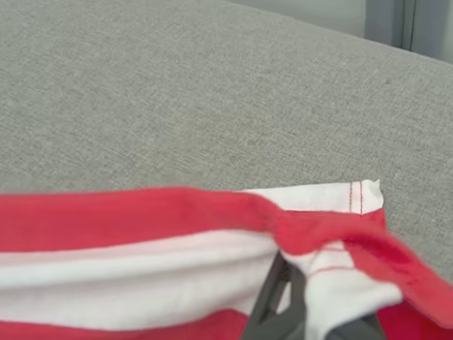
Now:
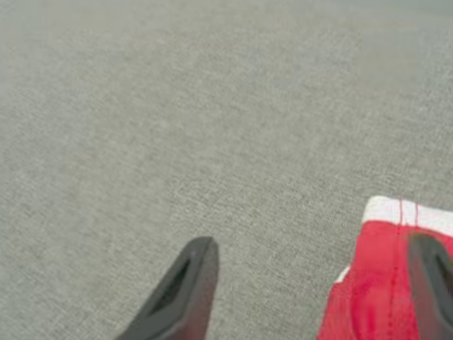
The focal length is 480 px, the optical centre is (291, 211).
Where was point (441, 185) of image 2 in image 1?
[224, 167]
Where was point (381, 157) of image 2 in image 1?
[184, 141]
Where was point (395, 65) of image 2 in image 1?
[218, 61]
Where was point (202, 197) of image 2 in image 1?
[32, 169]
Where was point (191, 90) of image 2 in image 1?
[41, 73]
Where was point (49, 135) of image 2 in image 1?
out of view
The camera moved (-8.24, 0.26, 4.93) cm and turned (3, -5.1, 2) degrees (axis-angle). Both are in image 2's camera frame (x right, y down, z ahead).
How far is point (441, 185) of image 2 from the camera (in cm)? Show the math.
Match in image 1: (224, 167)
Lens distortion: small
Corrected for the turn = (224, 167) rotated by (-3, 5.1, -2) degrees = (266, 194)
Parallax in x = 266 - 441 = -175 px
Pixels from centre = 266 - 291 = -25 px
Depth = (focal length * move right - pixels from centre * move ahead) / parallax = (480 * (-8.24) - (-25) * 4.93) / (-175) = (-3955.2 - (-123.25)) / (-175) = -3831.95 / (-175) = 21.9 cm
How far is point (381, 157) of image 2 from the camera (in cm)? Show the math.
Match in image 1: (184, 141)
Lens distortion: small
Corrected for the turn = (184, 141) rotated by (-3, 5.1, -2) degrees = (227, 170)
Parallax in x = 227 - 381 = -154 px
Pixels from centre = 227 - 291 = -64 px
Depth = (focal length * move right - pixels from centre * move ahead) / parallax = (480 * (-8.24) - (-64) * 4.93) / (-154) = (-3955.2 - (-315.52)) / (-154) = -3639.68 / (-154) = 23.6 cm
